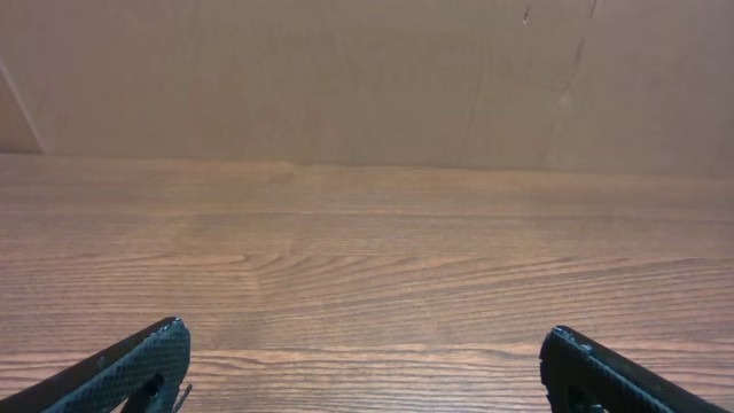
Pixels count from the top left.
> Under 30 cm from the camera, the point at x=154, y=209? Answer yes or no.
No
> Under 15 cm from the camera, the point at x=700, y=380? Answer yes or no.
No
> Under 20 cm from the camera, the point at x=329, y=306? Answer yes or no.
No
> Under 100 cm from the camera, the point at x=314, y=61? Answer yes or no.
Yes
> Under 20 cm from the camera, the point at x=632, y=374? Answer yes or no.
Yes
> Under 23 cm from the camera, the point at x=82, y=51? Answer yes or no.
No
